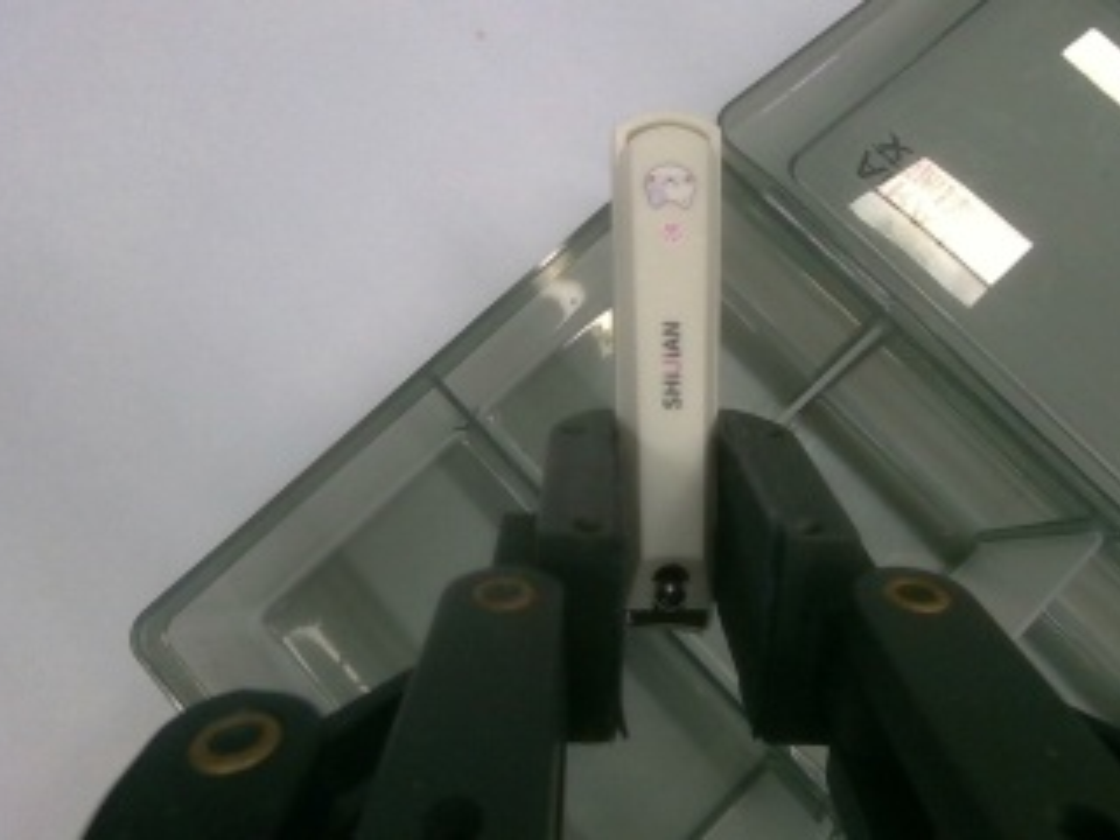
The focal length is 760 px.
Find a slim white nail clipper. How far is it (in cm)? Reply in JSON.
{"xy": [663, 208], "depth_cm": 8.4}
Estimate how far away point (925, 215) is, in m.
0.173
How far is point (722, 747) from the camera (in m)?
0.156
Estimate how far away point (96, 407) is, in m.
0.172
